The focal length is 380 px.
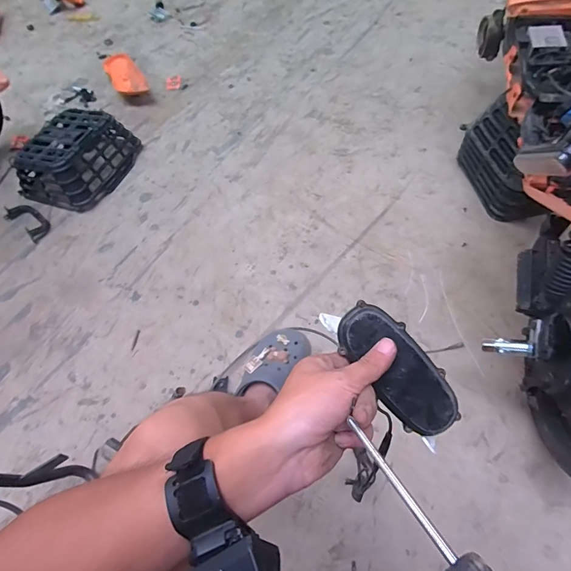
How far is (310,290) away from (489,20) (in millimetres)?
929

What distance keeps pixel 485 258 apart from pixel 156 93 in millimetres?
1193

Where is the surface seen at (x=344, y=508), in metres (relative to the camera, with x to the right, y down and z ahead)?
(0.104, 0.393, 0.663)

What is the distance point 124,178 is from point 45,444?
0.738 metres

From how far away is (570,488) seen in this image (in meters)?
0.656

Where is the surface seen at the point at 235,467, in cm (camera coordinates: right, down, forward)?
(-3.4, 12.2, 25.2)

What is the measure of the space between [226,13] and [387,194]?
3.944ft

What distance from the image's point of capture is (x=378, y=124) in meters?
1.192

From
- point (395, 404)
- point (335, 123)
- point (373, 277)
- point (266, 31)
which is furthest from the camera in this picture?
point (266, 31)

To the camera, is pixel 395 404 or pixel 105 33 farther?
pixel 105 33

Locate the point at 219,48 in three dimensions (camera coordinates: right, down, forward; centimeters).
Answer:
(-25.8, -92.5, 147.2)

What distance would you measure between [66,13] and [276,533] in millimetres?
2083

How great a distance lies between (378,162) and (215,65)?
78.4cm

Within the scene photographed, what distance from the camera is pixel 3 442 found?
0.739 metres

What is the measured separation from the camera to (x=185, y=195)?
1073 mm

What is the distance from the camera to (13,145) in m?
1.180

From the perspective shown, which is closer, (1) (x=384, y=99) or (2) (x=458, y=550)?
(2) (x=458, y=550)

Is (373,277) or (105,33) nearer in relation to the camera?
(373,277)

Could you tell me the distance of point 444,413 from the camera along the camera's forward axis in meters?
0.320

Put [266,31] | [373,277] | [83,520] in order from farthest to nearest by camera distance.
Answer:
[266,31], [373,277], [83,520]

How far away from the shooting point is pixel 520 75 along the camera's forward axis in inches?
32.27

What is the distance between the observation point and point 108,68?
1358 mm

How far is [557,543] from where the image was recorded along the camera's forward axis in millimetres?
624
